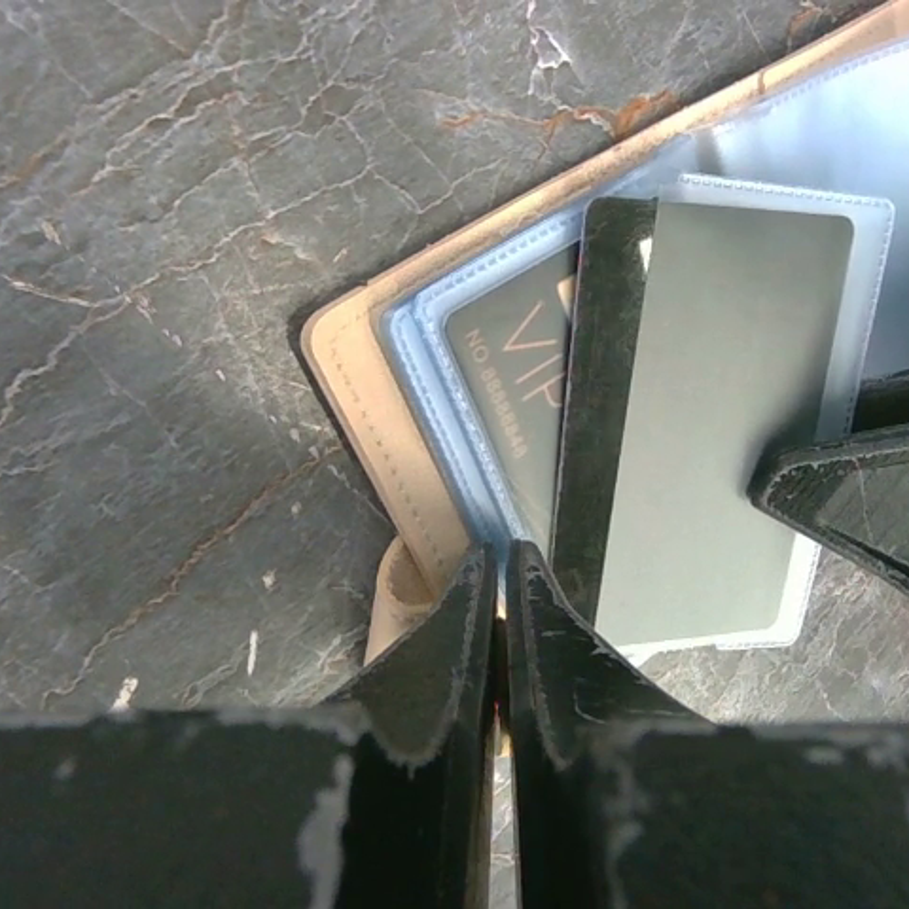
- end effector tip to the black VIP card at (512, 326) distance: 4.2 centimetres
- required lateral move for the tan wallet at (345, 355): Left
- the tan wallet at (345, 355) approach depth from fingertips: 1.4 centimetres
